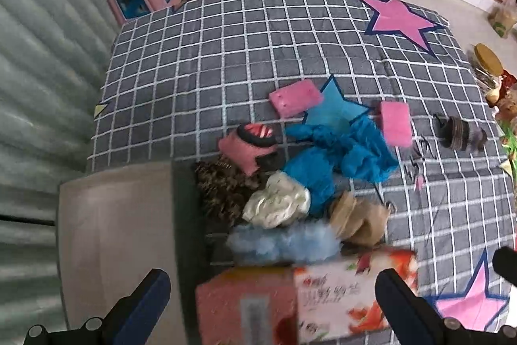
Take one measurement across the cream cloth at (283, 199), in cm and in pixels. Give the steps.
Real span ≈ 7.0 cm
Edges: (260, 226), (299, 183)
Span in pixels = √((299 - 260)² + (226 - 183)²) = 58 px
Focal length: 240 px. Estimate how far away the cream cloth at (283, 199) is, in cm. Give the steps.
Distance from the camera = focal length · real span / span in pixels = 240 · 7.0 / 58 = 29.0 cm
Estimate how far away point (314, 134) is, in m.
0.30
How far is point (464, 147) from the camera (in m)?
0.30
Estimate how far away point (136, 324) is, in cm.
7.2
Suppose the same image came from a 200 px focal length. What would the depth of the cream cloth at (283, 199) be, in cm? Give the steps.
Distance from the camera = focal length · real span / span in pixels = 200 · 7.0 / 58 = 24.1 cm
